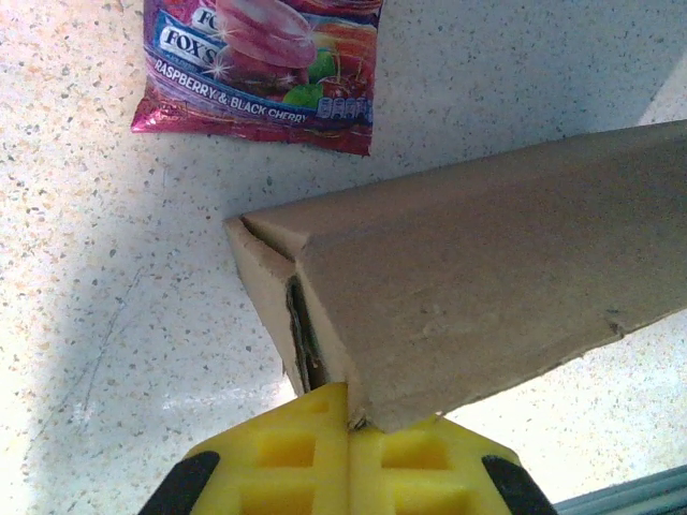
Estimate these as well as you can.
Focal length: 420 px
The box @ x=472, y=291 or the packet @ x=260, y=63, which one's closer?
The box, I think.
